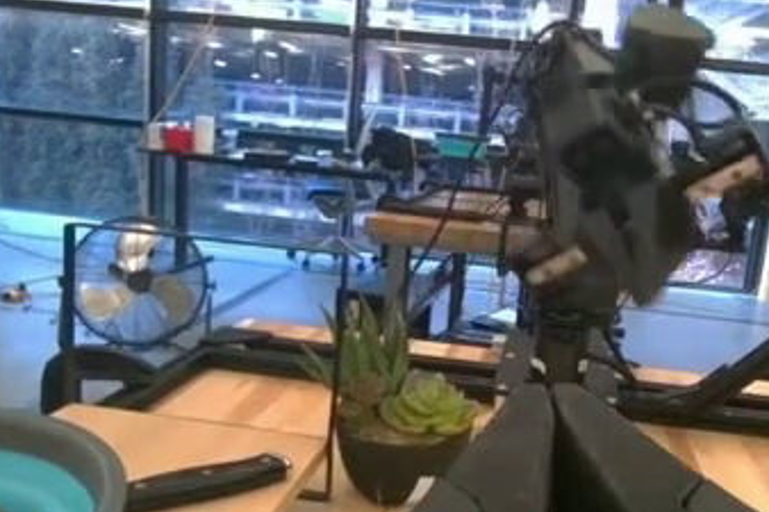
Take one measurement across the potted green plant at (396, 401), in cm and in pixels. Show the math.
Real span ≈ 9.2 cm
Endpoints: (339, 407), (463, 395)
Span in pixels = √((463 − 339)² + (407 − 395)²) = 125 px
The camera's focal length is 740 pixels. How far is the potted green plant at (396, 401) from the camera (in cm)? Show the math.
Distance from the camera = focal length × real span / span in pixels = 740 × 9.2 / 125 = 54.5 cm
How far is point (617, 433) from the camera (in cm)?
8.6
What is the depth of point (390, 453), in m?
0.51
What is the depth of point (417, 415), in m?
0.53
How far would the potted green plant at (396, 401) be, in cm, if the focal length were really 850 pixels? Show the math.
Distance from the camera = focal length × real span / span in pixels = 850 × 9.2 / 125 = 62.6 cm
